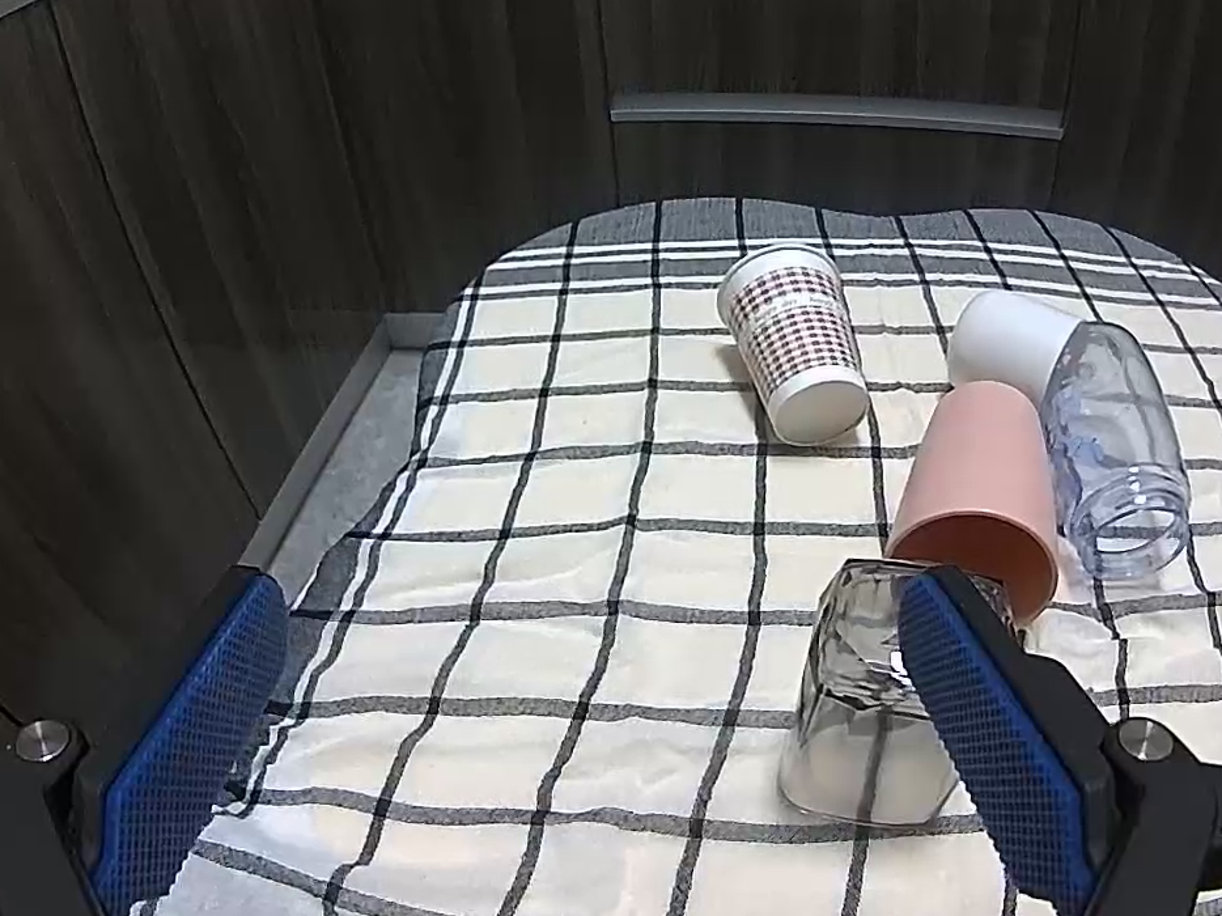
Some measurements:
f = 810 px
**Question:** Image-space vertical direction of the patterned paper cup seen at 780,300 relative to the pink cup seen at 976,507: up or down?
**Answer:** up

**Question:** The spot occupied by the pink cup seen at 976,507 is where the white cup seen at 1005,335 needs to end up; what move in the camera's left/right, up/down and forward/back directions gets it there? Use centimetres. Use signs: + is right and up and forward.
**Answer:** -7.0, -6.7, -10.5

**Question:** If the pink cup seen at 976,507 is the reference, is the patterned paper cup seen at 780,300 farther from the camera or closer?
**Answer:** farther

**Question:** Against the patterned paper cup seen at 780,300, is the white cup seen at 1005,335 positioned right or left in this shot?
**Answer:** right

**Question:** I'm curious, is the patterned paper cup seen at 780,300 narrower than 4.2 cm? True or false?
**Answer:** False.

